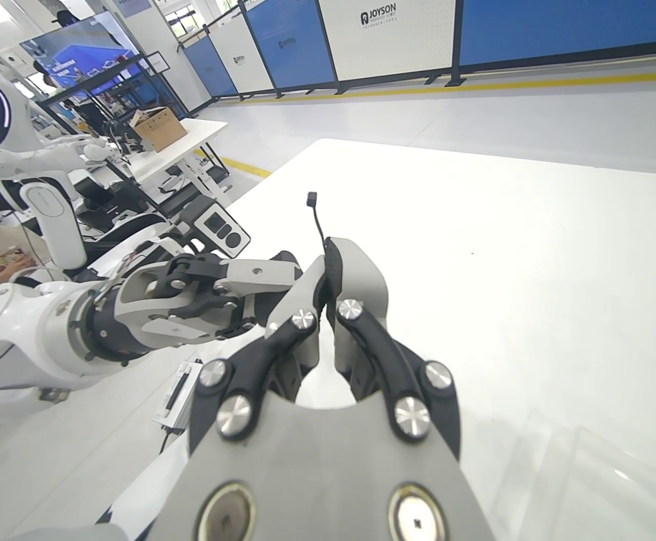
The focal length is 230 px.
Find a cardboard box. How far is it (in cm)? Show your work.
Position in the image: (158, 124)
Edge pixels: (141, 137), (173, 113)
Size in pixels = √((173 - 141)² + (137 - 113)²) = 40 px
Actual size ≈ 22.3 cm
Depth = focal length × actual size / size in pixels = 230 × 22.3 / 40 = 128.2 cm
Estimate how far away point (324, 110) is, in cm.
258.5
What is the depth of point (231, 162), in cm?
255.6
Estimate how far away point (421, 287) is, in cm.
30.8
